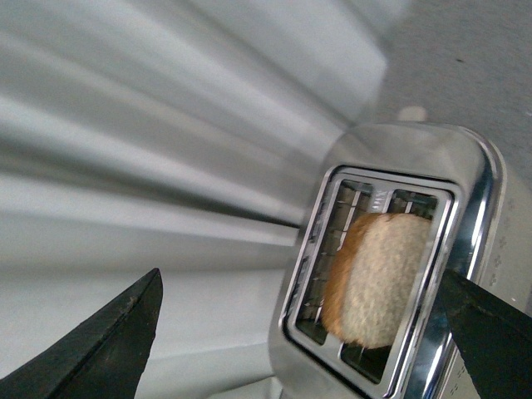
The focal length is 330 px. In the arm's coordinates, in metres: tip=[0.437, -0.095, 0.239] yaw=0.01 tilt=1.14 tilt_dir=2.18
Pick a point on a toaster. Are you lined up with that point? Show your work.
Toaster: pixel (440, 174)
Going straight down, the gripper lands at: (480, 298)
Gap right in the image ≈ -0.009 m
Gap up in the image ≈ 0.083 m
Image right, in the arm's axes = (cos(yaw), sin(yaw)) = (cos(0.01), sin(0.01)) = (1.000, 0.010)
Image up, in the arm's axes = (-sin(yaw), cos(yaw)) = (-0.010, 1.000)
Move = gap right × image right + gap up × image up = -0.009 × (1.000, 0.010) + 0.083 × (-0.010, 1.000) = (-0.010, 0.083) m
Goal = tip + move = (0.437, -0.095) + (-0.010, 0.083) = (0.427, -0.012) m
Length of the move = √((-0.010)² + 0.083²) = 0.084 m
Lined up (within 0.02 m)? 0.084 ≥ 0.02, so no
